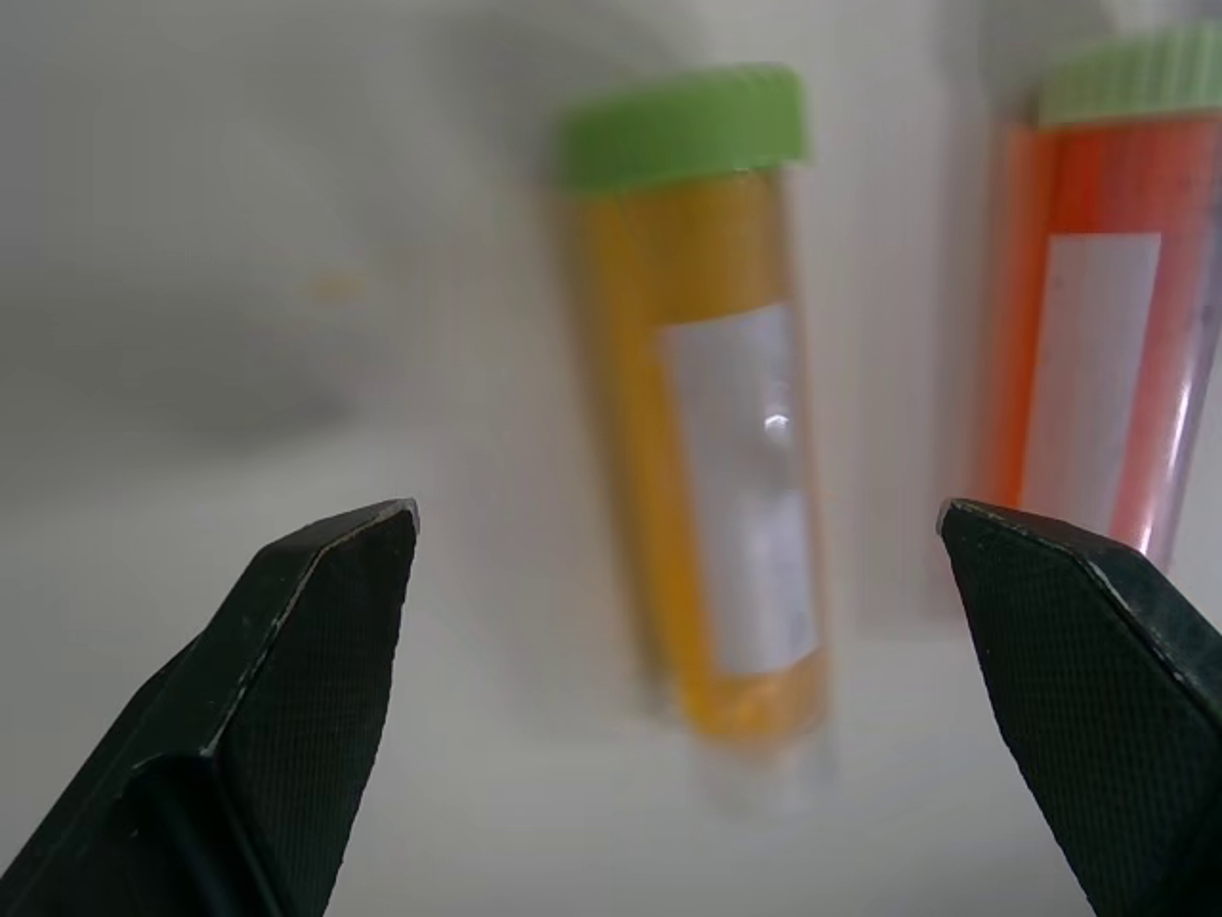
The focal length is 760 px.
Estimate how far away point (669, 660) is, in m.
0.145
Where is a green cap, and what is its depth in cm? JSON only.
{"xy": [728, 119], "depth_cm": 9.8}
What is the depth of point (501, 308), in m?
0.118
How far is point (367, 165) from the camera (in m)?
0.106
